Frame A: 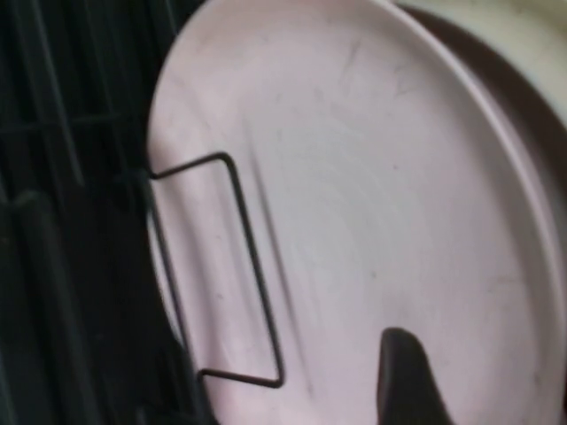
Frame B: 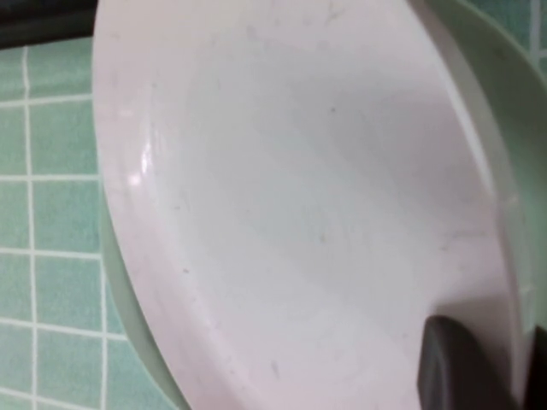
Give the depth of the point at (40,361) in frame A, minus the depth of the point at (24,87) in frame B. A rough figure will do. -5 cm
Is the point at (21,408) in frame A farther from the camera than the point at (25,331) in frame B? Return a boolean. false
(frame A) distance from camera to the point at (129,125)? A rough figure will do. 28 cm
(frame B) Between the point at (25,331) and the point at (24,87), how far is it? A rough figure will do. 14 cm
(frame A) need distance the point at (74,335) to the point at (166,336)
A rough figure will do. 5 cm
